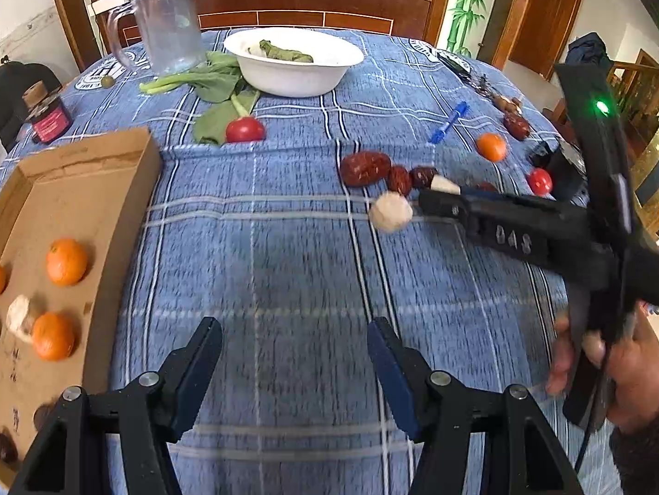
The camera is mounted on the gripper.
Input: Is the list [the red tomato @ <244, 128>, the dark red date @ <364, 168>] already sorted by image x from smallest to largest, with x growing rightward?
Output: Yes.
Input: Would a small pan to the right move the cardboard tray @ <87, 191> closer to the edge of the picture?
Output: Yes.
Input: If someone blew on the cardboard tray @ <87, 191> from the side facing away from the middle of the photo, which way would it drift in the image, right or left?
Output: Right.
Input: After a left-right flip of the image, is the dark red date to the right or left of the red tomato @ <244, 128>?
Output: Left.
